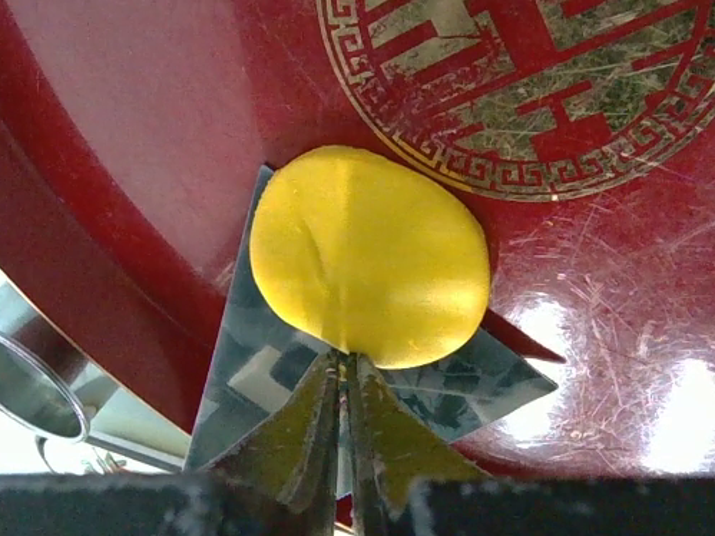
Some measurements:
Looking through the camera, the point at column 151, row 369 is about 7.6 inches away.
The distance between the lens and the point at column 618, row 35 is 3.8 inches.
Between the point at column 467, row 40 and the point at column 618, row 35, the distance is 0.9 inches.
The distance between the lens and the point at column 240, row 402 is 6.7 inches.
The point at column 138, row 36 is more remote from the camera than the point at column 467, row 40 by 1.2 inches.
The point at column 414, row 19 sits 4.3 inches from the camera.
